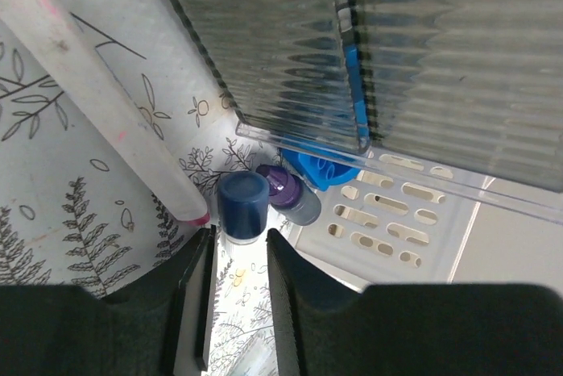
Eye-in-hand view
From the hand's current position, the bottle located at 293,198 is to the right.
The lid located at 243,185 lies ahead of the gripper tips, along the gripper axis, by 0.009 m.
The left/right displacement of the lid located at 243,185 relative to the tool tip is 0.002 m to the right.
The fingertips would draw even with the bottle located at 293,198 after a forward move of 0.024 m.
